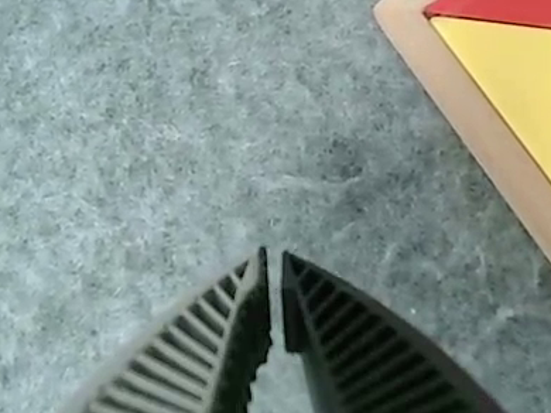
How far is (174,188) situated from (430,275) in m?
0.077

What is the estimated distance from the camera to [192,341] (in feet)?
0.335

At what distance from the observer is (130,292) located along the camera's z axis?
18.7cm

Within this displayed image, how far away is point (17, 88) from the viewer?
8.27 inches

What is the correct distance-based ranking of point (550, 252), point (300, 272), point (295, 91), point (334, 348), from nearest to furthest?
1. point (334, 348)
2. point (300, 272)
3. point (550, 252)
4. point (295, 91)

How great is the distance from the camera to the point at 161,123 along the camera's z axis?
0.632 ft

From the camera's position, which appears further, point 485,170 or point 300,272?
point 485,170

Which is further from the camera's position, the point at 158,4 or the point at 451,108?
the point at 158,4

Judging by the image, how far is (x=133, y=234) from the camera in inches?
7.46

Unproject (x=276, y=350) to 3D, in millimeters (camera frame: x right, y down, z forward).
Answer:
(0, 38, 172)

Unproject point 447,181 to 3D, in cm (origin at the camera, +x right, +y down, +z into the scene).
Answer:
(4.5, -0.6, 16.4)

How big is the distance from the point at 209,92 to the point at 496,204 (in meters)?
0.088

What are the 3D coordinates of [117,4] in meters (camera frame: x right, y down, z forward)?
(-0.049, -0.063, 0.204)

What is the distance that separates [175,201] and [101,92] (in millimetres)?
44

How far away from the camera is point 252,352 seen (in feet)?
0.369

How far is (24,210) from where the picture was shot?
0.202m

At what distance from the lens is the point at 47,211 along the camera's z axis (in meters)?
0.199

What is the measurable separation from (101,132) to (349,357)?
0.417 ft

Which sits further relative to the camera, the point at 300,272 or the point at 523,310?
the point at 523,310

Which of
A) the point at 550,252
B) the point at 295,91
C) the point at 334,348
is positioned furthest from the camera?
the point at 295,91

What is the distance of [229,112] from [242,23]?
2.7 cm

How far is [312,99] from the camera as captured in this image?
17.9cm

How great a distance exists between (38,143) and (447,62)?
125mm
